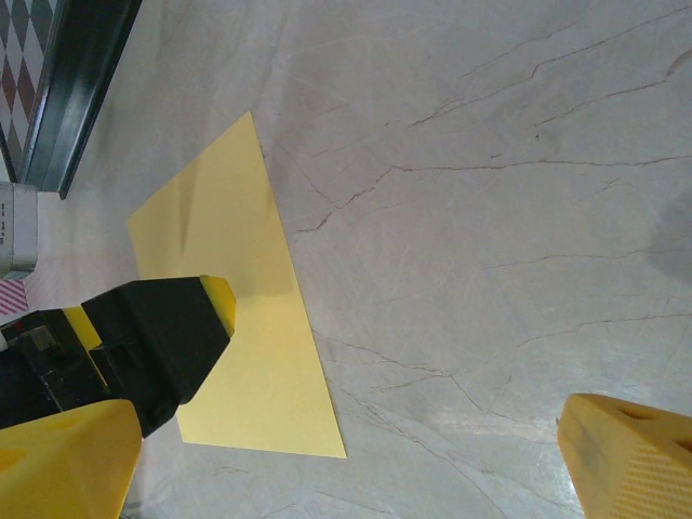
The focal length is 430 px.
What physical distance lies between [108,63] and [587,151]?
1.130 ft

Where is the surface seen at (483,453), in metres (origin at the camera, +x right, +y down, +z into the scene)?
(0.055, 0.075, 0.163)

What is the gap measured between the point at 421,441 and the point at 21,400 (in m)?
0.171

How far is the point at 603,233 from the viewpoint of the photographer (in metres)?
0.126

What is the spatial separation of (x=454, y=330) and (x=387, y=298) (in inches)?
1.28

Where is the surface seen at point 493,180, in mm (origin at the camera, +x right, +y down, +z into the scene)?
(53, -28, 146)

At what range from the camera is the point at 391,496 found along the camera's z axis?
19.9cm

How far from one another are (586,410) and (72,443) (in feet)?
0.317

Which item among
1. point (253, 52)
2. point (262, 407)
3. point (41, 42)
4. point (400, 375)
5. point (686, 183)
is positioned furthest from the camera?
point (41, 42)

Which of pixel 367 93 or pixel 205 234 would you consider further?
pixel 205 234

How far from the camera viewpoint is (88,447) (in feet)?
0.254

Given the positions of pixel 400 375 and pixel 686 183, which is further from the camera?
pixel 400 375

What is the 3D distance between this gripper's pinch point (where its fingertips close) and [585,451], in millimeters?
49

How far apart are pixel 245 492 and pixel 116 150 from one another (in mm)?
285

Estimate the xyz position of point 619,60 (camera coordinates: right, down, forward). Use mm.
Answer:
(78, -56, 118)

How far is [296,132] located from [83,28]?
0.206 metres

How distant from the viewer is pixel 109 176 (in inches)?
14.46

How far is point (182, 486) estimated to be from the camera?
1.170 feet

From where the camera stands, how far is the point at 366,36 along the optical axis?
173mm

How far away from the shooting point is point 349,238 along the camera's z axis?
0.636 ft

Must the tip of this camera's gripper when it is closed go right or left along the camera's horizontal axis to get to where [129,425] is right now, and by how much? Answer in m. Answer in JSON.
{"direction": "left", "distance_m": 0.047}

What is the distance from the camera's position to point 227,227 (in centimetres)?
25.7

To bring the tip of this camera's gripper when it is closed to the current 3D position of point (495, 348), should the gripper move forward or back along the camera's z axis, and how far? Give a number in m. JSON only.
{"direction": "forward", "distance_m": 0.062}

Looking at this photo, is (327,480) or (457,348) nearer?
(457,348)

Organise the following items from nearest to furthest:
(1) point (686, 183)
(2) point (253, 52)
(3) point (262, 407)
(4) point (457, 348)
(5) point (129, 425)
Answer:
(5) point (129, 425), (1) point (686, 183), (4) point (457, 348), (2) point (253, 52), (3) point (262, 407)

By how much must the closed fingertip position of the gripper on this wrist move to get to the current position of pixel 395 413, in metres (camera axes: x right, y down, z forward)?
(0.023, 0.033, 0.098)

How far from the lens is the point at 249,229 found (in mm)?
243
